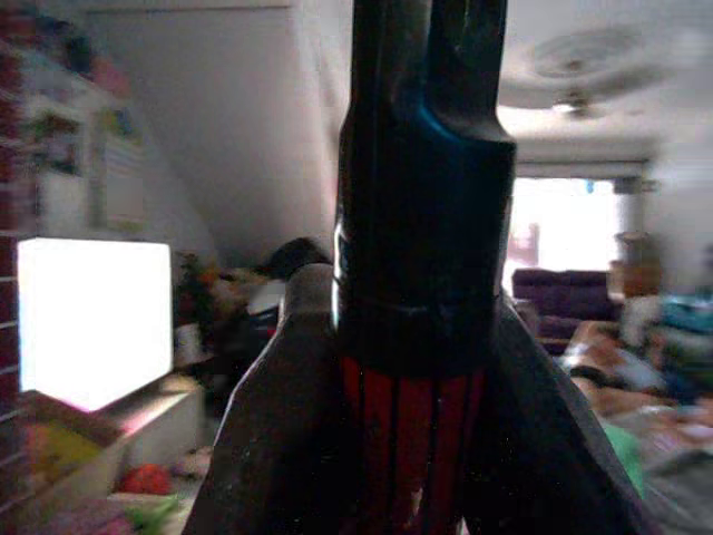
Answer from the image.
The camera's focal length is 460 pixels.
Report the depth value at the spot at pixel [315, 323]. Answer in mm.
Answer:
The spot at pixel [315, 323] sits about 67 mm away.
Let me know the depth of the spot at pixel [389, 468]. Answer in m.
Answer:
0.061 m.
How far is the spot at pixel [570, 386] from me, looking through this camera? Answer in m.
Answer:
Maybe 0.066 m.
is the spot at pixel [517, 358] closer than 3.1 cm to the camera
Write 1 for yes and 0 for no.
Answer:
0
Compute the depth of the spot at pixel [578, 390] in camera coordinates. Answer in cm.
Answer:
About 6.9 cm.
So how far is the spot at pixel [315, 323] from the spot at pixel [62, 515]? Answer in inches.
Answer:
It's about 39.2 in.
